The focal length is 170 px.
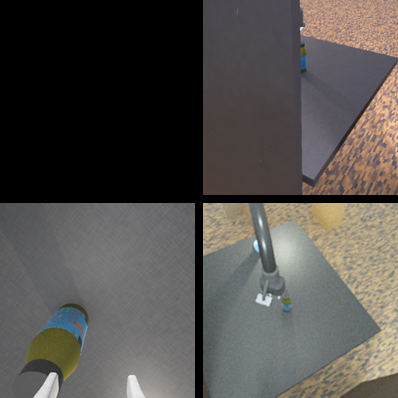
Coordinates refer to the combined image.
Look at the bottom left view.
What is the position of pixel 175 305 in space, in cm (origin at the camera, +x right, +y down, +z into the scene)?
(9.9, 0.7, 21.7)

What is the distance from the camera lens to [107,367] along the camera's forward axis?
24.7 cm

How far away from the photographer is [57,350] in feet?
0.427

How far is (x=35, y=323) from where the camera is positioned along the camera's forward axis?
23.3 cm

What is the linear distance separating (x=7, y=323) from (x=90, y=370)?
0.436 ft

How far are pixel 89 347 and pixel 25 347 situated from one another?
9.0 cm

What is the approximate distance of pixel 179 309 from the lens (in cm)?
21.8

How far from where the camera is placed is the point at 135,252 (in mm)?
202

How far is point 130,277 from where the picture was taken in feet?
0.689

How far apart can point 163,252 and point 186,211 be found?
47 millimetres

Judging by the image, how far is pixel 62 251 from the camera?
8.11 inches

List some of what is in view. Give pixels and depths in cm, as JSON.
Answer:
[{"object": "bottle", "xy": [52, 351], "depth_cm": 12.8}]

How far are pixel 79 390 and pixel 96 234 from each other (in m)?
0.221

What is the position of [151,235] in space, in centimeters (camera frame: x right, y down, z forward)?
(6.1, -7.4, 19.6)

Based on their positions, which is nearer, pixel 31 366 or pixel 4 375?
pixel 31 366

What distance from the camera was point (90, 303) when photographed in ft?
0.727
